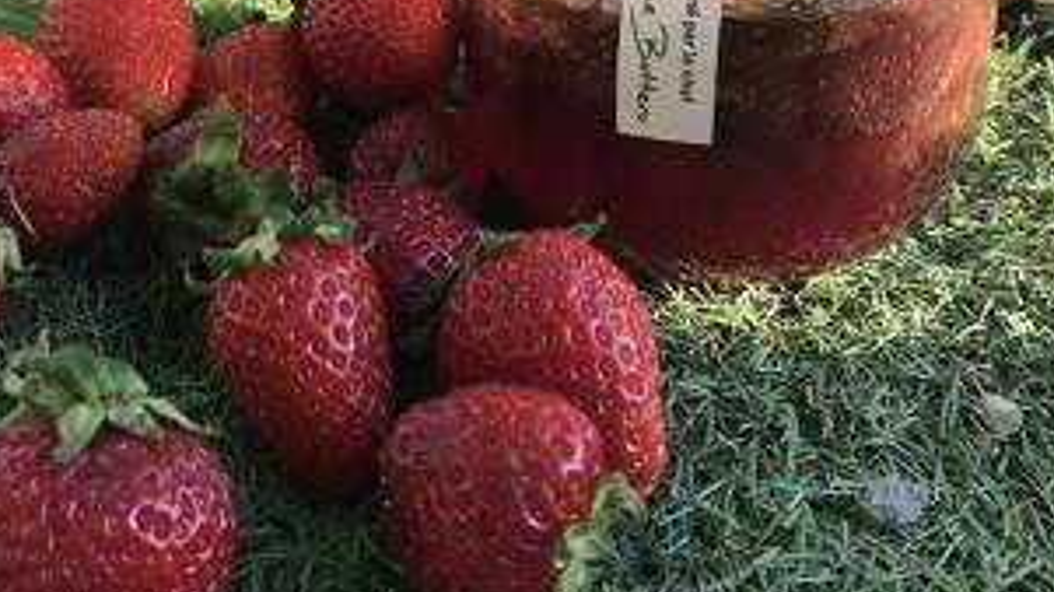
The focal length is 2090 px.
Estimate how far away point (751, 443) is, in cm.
30.6
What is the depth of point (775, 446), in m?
0.307
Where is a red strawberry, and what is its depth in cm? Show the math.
Pixel: (306, 348)
Edge pixels: (274, 229), (344, 492)
Apparent size = sqrt((344 - 274)**2 + (492 - 229)**2) = 272 px
Actual size ~ 3.6 cm
Depth = focal length * actual size / apparent size = 2090 * 3.6 / 272 = 27.7 cm
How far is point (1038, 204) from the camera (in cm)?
36.8
